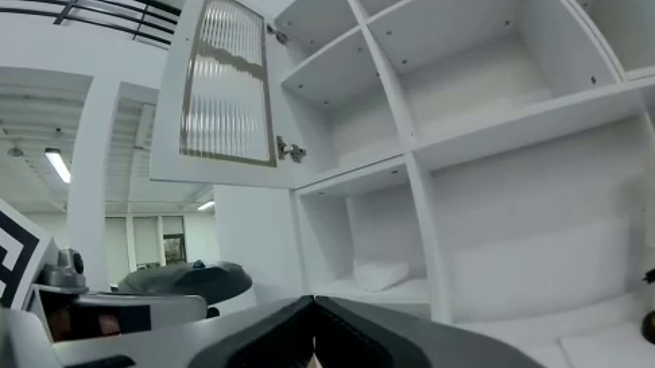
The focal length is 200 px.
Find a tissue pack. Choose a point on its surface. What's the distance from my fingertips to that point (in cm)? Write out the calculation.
Where the fingertips would meet: at (301, 299), depth ≈ 10.7 cm
Tissue pack: at (380, 277), depth ≈ 38.1 cm
Ahead = object depth − fingertip depth = 38.1 − 10.7 = 27.4 cm
Right of the fingertips ≈ 14.0 cm
Down from the fingertips ≈ 9.3 cm
Total distance = √(ahead² + right² + down²) = √(27.4² + 14.0² + 9.3²) = 32.1 cm
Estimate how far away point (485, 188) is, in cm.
42.1
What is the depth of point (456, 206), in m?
0.47
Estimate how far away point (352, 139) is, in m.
0.66
